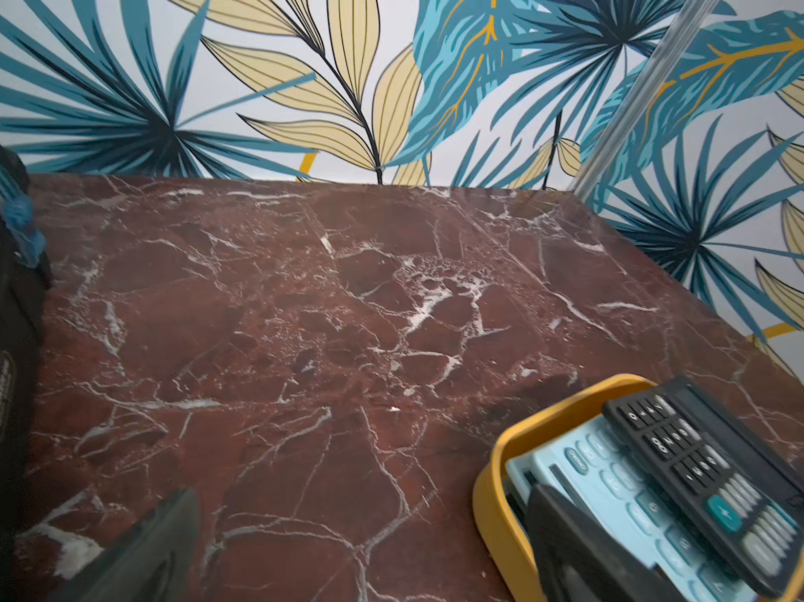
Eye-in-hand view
Q: lateral offset of the black calculator from the end effector's fingertips. right 262 mm
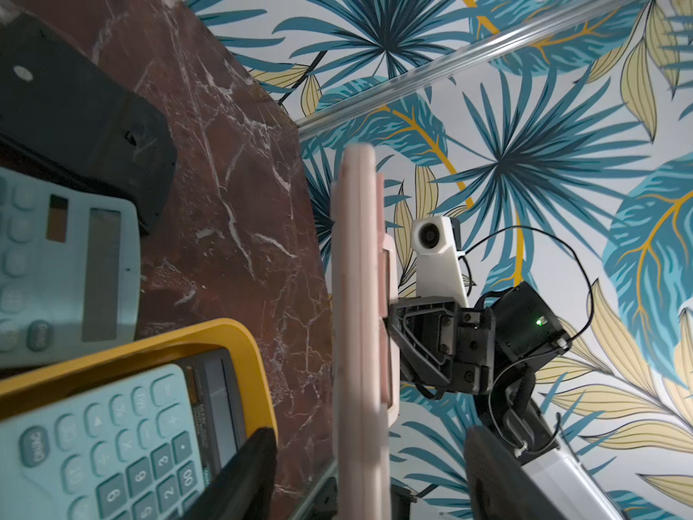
Q: lateral offset of the calculator @ (39, 245) from the end effector's fingertips. left 222 mm
